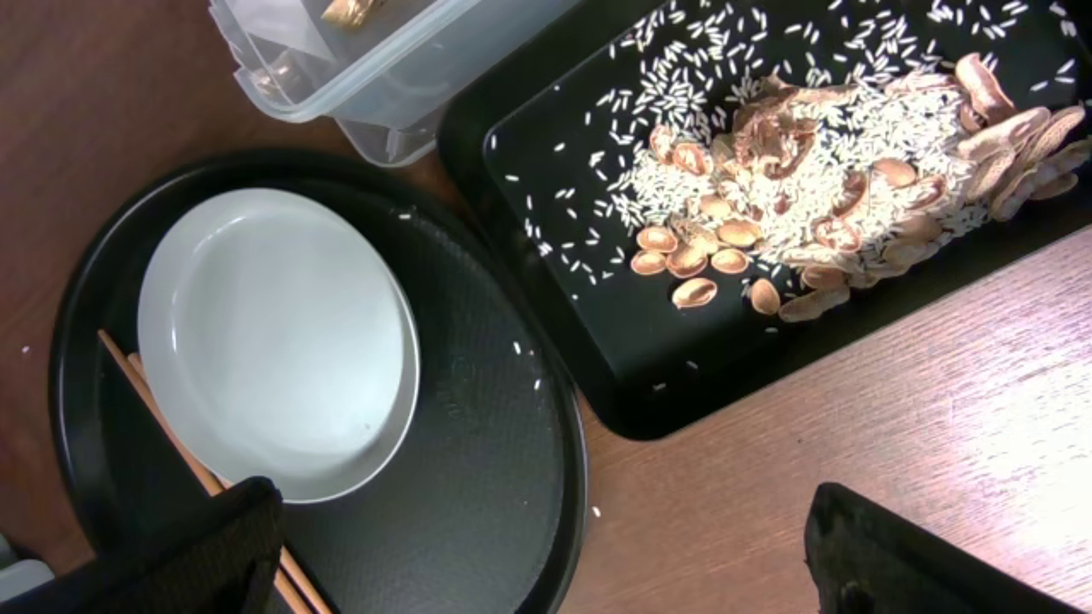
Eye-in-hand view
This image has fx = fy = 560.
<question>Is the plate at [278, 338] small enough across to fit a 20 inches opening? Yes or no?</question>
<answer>yes</answer>
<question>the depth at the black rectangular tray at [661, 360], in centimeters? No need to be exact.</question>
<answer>29</answer>
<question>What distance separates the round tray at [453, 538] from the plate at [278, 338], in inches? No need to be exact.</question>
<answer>6</answer>
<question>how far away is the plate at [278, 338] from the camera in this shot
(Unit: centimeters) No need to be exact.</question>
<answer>34</answer>
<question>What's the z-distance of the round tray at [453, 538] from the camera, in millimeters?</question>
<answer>337</answer>
